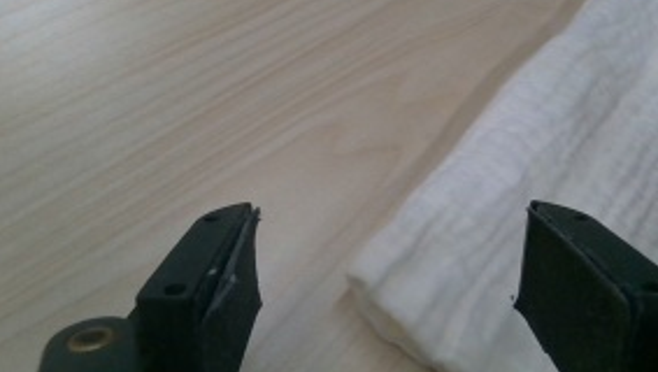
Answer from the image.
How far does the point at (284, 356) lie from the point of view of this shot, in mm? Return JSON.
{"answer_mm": 136}
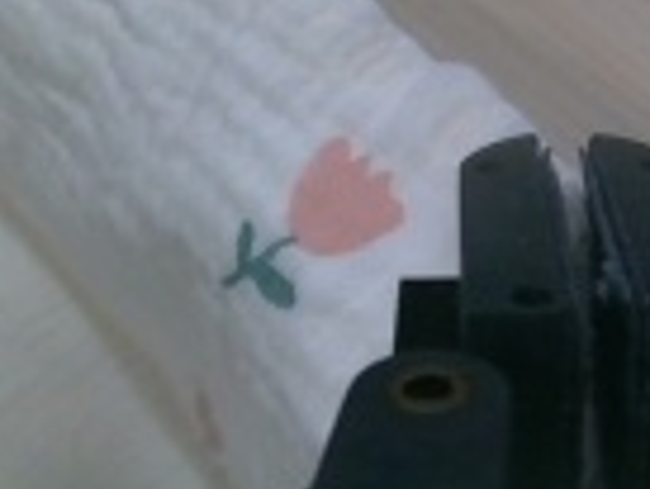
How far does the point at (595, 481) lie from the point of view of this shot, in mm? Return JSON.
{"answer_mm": 86}
